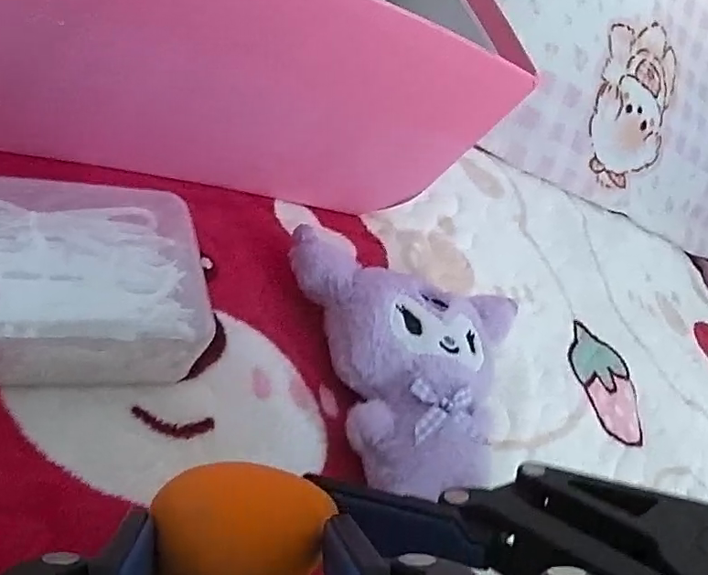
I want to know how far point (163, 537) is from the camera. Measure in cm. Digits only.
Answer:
14.3
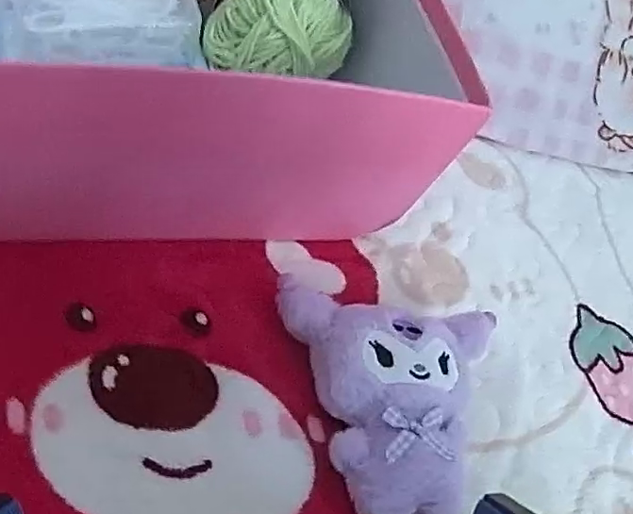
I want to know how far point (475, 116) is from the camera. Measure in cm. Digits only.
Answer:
29.6
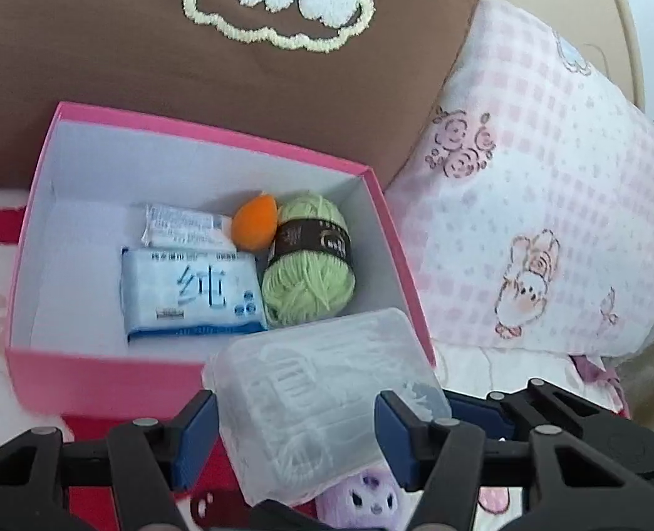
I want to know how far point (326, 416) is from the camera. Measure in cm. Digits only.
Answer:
14.8
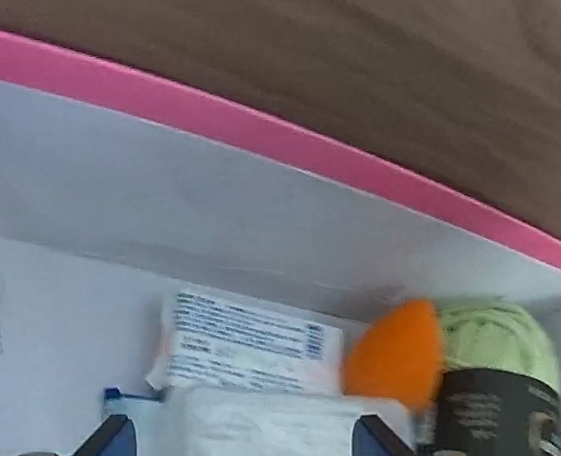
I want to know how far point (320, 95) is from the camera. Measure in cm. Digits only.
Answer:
18.0
